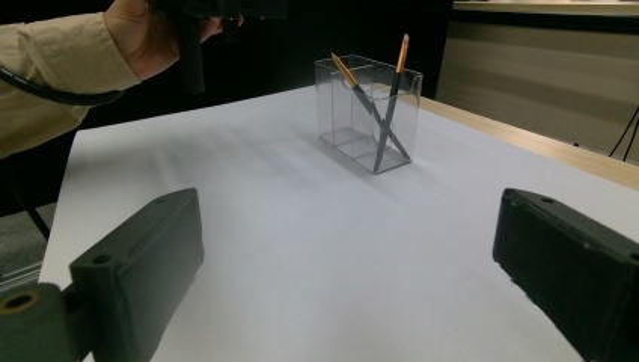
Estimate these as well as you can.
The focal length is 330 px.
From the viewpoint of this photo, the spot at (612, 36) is 1.088 m away.
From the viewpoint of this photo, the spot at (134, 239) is 0.066 m away.
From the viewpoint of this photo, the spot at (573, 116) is 1.250 m away.
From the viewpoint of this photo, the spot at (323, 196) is 0.326 m away.
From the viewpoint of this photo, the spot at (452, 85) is 1.622 m away.
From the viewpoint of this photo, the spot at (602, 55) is 1.123 m away.
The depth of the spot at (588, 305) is 0.062 m.
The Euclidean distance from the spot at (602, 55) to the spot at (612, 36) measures 0.058 m.
